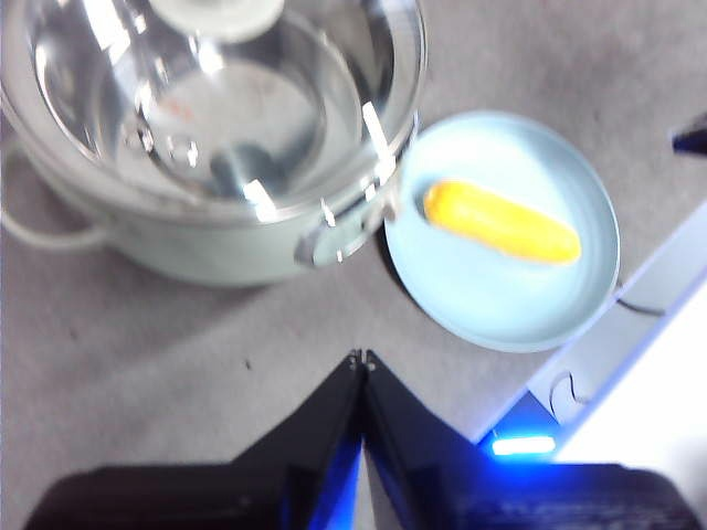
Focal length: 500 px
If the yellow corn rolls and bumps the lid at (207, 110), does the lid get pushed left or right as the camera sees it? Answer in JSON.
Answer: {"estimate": "left"}
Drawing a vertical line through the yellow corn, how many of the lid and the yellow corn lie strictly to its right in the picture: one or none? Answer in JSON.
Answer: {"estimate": "none"}
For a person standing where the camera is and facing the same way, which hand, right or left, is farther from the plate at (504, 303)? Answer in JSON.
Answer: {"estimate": "left"}
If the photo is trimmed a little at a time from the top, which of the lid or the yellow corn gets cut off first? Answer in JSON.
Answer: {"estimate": "the lid"}
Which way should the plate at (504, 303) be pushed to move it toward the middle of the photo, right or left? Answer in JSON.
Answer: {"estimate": "left"}
